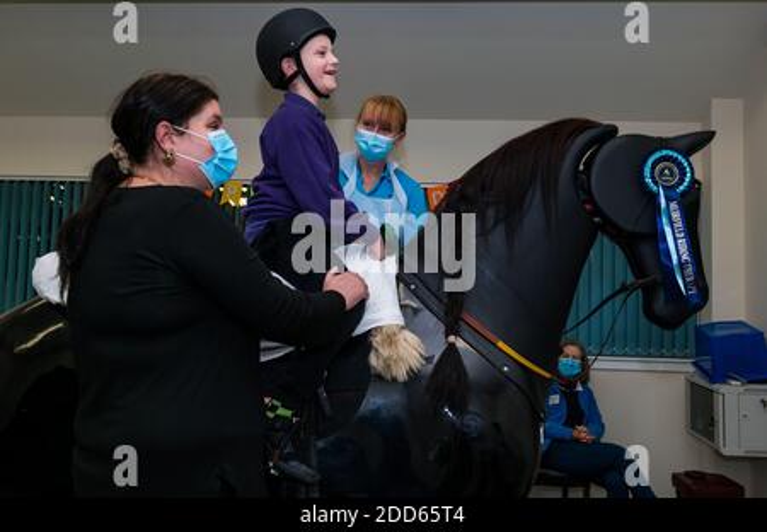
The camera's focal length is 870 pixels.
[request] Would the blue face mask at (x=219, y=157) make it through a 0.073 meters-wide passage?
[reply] No
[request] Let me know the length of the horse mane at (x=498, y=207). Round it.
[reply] 0.9 meters
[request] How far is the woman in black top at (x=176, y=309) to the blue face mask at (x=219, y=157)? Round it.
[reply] 0.5 meters
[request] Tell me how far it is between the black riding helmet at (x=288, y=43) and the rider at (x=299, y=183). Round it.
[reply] 0.5 meters
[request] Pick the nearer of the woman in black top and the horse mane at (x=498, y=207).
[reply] The woman in black top
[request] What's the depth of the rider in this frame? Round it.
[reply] 2.5 meters
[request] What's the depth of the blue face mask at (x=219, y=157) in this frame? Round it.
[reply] 2.3 meters
